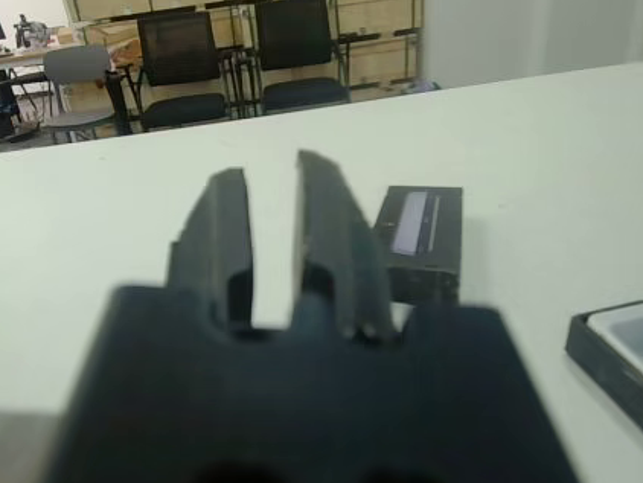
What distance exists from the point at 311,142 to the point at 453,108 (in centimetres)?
21.6

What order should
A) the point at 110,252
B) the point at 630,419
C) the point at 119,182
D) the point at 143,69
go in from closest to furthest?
the point at 630,419 → the point at 110,252 → the point at 119,182 → the point at 143,69

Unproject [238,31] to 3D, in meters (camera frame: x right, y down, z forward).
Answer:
(-0.453, -1.156, 2.371)

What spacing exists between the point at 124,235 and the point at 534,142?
40.6cm

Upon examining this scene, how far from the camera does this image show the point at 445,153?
0.467 m

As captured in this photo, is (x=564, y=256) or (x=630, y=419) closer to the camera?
(x=630, y=419)

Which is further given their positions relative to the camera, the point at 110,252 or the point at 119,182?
the point at 119,182

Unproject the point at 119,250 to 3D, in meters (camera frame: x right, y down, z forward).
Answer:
(-0.151, 0.007, 0.326)

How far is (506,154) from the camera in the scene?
452 millimetres

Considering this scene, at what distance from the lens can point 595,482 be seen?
16.8 centimetres

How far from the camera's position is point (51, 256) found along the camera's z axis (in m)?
0.319

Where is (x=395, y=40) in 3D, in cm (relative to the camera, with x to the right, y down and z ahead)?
(41.7, -114.0, 253.1)

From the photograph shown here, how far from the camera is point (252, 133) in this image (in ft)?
1.910

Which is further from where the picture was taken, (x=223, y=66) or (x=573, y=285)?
(x=223, y=66)

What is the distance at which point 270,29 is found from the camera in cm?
224.5

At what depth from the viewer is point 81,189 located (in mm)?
440

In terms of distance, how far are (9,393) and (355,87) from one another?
2.582 metres

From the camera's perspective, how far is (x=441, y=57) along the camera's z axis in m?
2.554

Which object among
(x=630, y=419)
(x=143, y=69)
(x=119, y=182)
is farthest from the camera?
(x=143, y=69)

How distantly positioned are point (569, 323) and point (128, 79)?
7.705 ft

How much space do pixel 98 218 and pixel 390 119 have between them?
381 mm

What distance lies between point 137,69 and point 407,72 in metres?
1.518

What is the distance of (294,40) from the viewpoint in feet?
7.496
